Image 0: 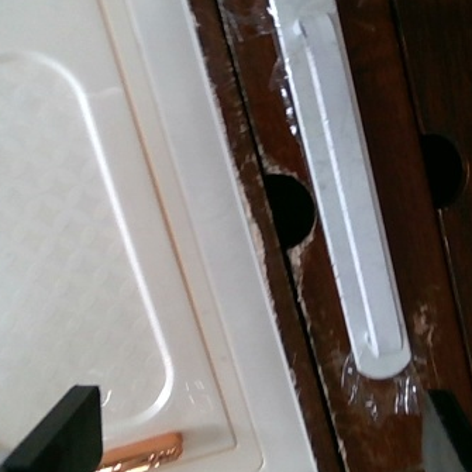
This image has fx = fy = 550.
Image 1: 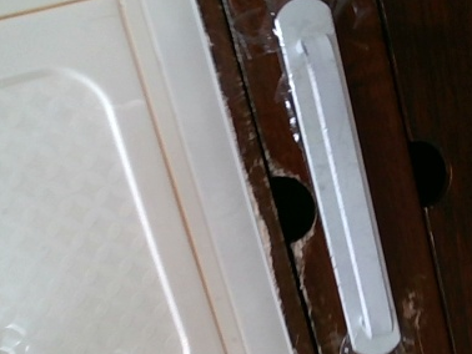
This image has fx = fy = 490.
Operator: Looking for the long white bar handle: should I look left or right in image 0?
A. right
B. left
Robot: A. right
